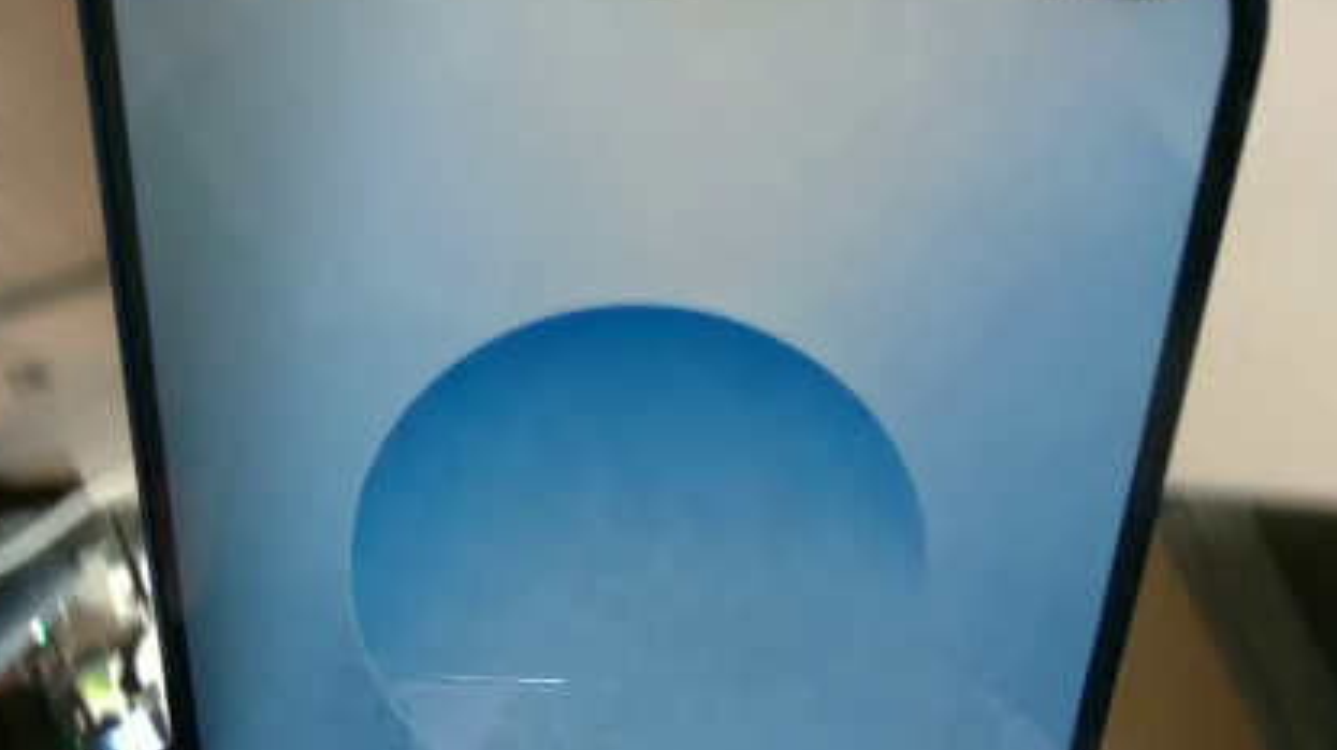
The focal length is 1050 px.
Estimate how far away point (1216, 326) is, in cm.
74.7
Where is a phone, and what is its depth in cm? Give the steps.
Location: (668, 191)
Edge pixels: (140, 453), (1164, 453)
Apparent size = 1164 - 140 = 1024 px
True size: about 7.4 cm
Distance from the camera = focal length * true size / apparent size = 1050 * 7.4 / 1024 = 7.6 cm
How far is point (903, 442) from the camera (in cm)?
7.4
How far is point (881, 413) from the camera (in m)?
0.07
